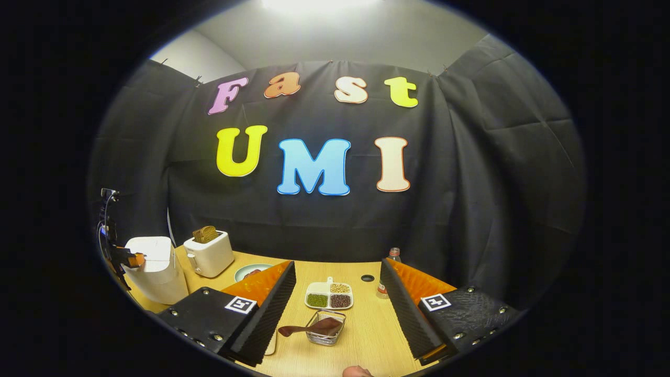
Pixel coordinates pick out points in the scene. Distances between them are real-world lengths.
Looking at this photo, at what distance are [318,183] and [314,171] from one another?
0.06 m

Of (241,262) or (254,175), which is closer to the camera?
(241,262)

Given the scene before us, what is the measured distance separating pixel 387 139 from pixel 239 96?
93.4cm

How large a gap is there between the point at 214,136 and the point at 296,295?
1002 millimetres

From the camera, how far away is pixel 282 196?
2.564ft

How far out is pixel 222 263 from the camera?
1.729ft

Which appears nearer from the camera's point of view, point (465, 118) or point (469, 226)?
point (469, 226)

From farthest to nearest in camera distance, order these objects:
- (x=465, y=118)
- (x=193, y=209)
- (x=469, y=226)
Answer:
1. (x=193, y=209)
2. (x=465, y=118)
3. (x=469, y=226)

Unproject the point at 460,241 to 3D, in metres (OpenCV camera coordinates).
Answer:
(0.546, 0.250, 0.556)

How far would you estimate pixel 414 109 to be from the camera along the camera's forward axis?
793 mm

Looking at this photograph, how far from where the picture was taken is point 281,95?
0.79 meters

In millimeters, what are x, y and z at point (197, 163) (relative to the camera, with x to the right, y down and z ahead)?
(-839, -193, 743)

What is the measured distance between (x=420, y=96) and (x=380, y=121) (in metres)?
0.40

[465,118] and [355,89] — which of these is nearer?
[465,118]

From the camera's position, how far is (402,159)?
30.15 inches

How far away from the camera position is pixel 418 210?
747 mm

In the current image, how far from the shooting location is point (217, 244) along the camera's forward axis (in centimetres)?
52.3

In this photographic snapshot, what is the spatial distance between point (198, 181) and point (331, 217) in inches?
32.46

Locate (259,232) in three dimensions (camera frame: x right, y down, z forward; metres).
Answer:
(-0.398, 0.241, 0.789)

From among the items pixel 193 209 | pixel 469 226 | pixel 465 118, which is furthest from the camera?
pixel 193 209

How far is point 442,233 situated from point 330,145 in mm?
723

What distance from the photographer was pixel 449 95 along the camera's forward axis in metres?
0.71

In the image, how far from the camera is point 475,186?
1.800 ft
